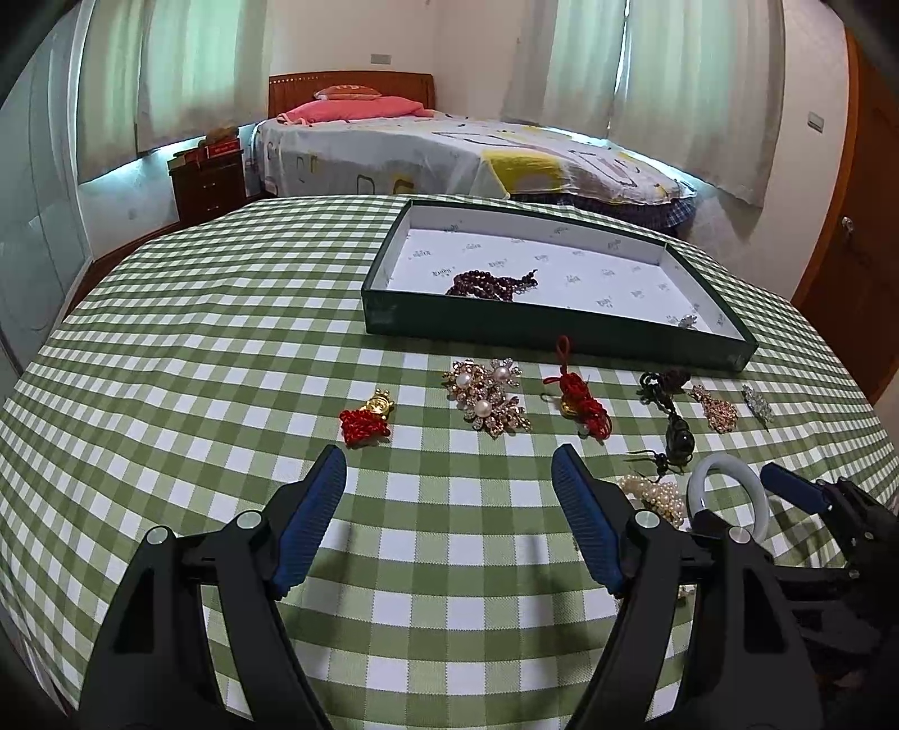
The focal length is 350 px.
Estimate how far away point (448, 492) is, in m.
0.152
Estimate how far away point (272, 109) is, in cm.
160.8
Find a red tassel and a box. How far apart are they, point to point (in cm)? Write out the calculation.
Red tassel: at (360, 424), depth ≈ 16.7 cm
Box: at (613, 290), depth ≈ 31.6 cm
Offset in the image plane ≈ 23.3 cm
Depth offset = 31.6 - 16.7 = 14.9 cm
Straight-line distance = √(offset in the image plane² + depth offset²) = √(23.3² + 14.9²) = 27.7 cm
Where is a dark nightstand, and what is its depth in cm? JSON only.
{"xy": [210, 188], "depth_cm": 146.7}
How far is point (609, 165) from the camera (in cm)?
98.6
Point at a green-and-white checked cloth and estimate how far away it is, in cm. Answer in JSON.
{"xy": [204, 373], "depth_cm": 19.0}
